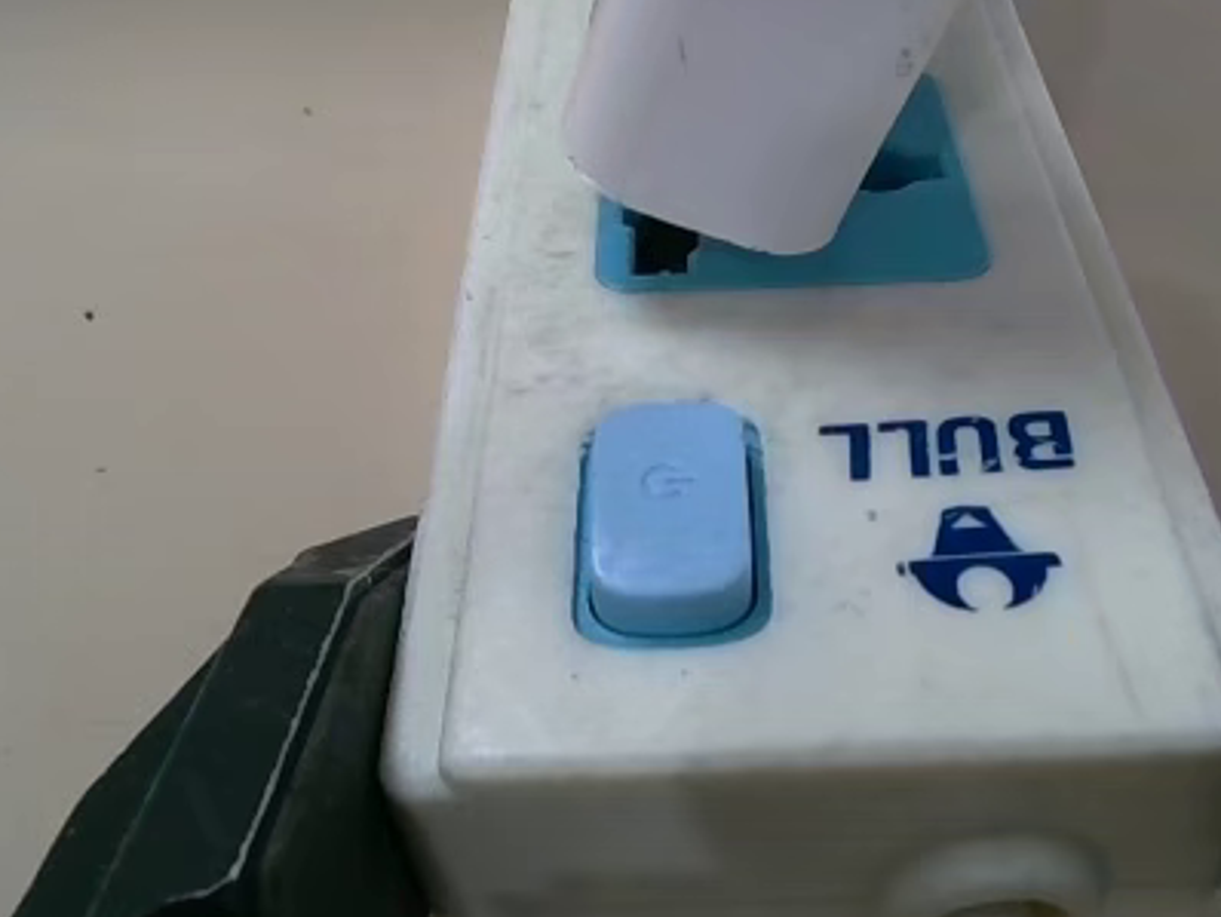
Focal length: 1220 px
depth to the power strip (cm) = 7
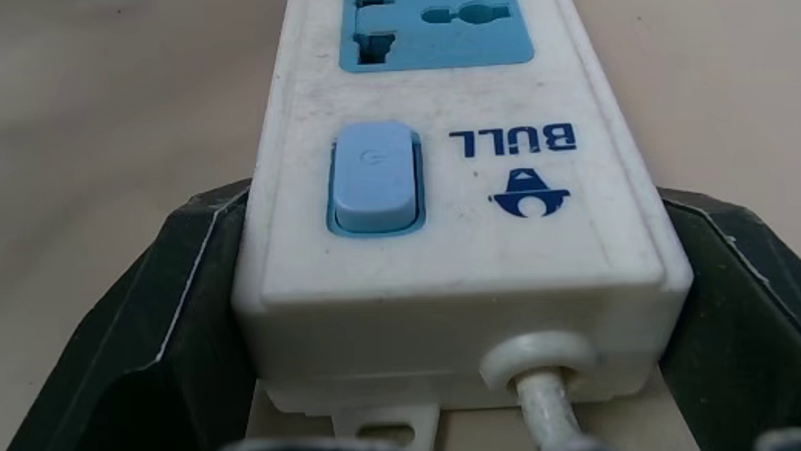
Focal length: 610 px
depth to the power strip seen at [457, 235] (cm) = 7
